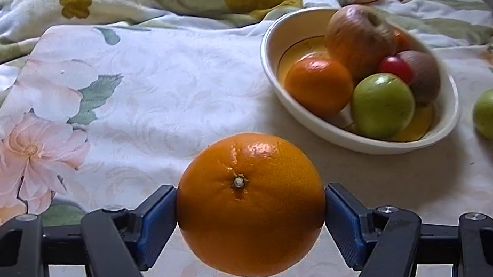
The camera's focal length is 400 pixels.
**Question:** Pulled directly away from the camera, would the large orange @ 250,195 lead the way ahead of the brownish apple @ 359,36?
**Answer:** no

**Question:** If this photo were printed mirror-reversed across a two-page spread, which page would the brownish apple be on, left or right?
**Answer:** left

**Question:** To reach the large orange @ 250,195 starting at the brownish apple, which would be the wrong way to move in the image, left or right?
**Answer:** right

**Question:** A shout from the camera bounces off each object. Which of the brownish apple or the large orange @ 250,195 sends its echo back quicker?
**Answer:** the large orange

